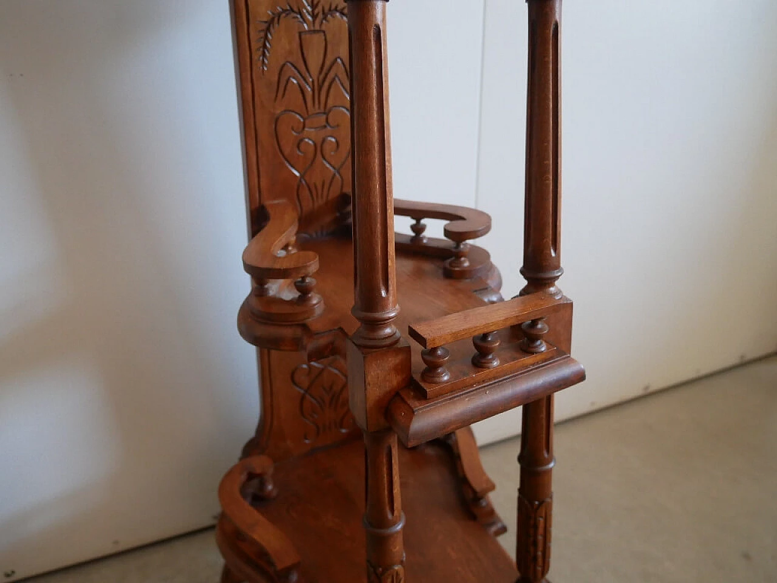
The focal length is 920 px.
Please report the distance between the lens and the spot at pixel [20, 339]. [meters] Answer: Approximately 1.254 meters
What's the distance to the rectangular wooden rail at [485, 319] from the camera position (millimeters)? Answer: Approximately 907 millimeters
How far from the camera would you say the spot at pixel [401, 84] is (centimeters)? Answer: Approximately 132.1 centimeters
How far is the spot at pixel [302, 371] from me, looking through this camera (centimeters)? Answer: Approximately 128.1 centimeters
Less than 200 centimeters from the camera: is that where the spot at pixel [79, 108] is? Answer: Yep
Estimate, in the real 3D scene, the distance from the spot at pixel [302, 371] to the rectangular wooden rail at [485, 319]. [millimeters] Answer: Approximately 440 millimeters
